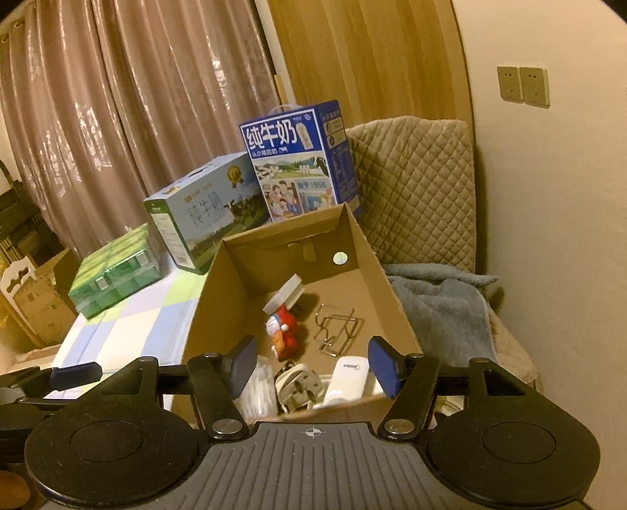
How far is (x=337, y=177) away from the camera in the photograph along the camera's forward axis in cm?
59.5

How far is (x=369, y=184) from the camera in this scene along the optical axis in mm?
711

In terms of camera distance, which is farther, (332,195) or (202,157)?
(202,157)

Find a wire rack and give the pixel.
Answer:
(339, 328)

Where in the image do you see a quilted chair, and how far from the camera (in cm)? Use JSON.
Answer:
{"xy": [415, 188], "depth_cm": 72.6}

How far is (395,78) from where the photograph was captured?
24.47 inches

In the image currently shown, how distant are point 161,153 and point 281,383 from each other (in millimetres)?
1513

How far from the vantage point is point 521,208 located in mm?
630

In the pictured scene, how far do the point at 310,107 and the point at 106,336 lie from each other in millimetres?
670

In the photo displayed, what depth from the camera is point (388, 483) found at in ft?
0.135

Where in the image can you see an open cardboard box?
(388, 283)

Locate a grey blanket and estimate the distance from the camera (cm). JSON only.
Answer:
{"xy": [443, 310], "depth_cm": 68.7}

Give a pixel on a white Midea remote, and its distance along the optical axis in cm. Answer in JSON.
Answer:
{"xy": [347, 379], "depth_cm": 32.5}

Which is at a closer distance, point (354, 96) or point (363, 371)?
point (363, 371)

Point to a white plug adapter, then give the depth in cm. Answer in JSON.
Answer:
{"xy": [300, 387], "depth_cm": 31.6}

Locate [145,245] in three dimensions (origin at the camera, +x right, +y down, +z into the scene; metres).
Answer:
(-0.425, -0.066, 0.657)

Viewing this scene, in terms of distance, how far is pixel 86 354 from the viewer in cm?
51.0

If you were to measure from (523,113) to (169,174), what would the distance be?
1.606 meters

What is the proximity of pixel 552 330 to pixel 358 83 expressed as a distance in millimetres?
827

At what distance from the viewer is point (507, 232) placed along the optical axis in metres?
0.729

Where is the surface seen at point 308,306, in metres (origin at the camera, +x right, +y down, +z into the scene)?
(-0.008, 0.056, 0.481)

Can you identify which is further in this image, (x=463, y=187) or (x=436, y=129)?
(x=463, y=187)

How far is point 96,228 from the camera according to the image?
152.2 cm
